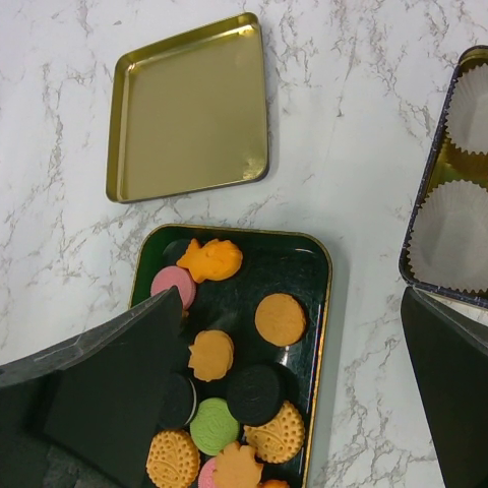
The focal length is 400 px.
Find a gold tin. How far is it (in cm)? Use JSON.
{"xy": [188, 109], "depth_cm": 40.6}
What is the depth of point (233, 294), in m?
0.35
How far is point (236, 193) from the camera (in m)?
0.37
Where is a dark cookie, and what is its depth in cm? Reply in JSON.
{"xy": [256, 395], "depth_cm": 30.1}
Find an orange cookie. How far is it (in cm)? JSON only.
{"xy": [279, 314], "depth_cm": 32.2}
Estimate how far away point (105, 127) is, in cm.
44.1
